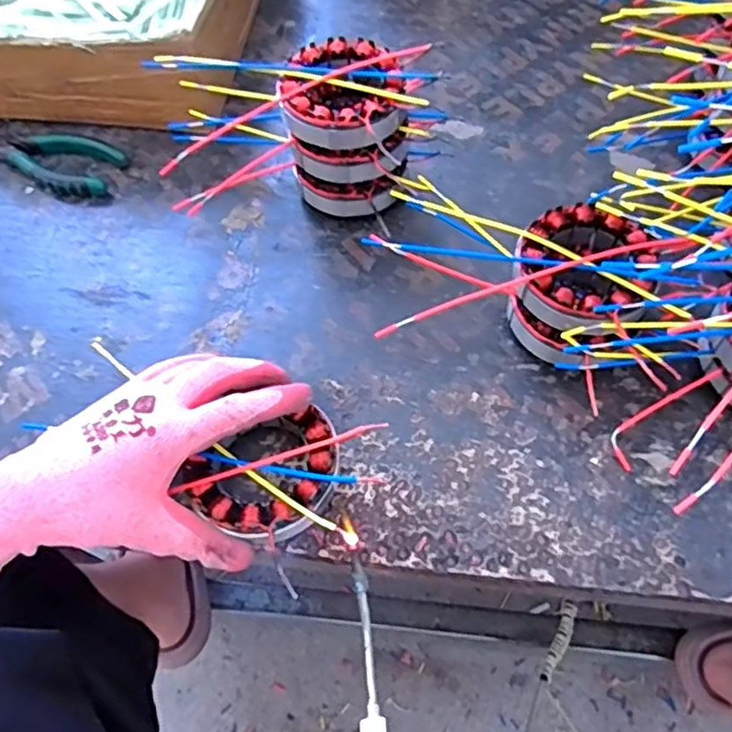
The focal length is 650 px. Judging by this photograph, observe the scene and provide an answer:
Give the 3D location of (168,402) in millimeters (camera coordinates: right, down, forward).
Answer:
(-103, 19, 347)

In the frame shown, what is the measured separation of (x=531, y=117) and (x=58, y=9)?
380 millimetres

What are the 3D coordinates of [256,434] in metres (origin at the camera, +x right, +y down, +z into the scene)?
(-0.067, 0.042, 0.407)

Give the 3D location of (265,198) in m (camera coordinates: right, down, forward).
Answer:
(-0.077, -0.131, 0.503)

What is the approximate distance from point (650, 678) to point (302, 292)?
694mm

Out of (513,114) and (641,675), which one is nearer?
(513,114)

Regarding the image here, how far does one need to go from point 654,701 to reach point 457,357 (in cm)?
63.3

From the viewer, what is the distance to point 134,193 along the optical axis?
512mm

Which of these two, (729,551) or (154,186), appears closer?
(729,551)

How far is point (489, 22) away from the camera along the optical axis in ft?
1.994

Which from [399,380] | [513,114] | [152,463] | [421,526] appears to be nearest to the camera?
[152,463]

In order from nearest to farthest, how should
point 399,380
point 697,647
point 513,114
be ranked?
point 399,380 → point 513,114 → point 697,647

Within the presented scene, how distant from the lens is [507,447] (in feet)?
1.307

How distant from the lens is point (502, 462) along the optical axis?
39.4 centimetres

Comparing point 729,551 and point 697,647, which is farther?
point 697,647

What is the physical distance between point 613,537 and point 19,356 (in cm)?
39.5

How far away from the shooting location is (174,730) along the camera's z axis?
0.839 m

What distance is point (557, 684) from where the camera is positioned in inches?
32.36

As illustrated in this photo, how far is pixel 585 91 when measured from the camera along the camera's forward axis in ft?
1.795

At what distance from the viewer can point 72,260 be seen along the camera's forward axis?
48.2 centimetres

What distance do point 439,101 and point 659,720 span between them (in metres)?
0.764

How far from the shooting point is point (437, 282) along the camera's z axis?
0.462 m

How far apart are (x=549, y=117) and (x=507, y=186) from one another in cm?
8.5
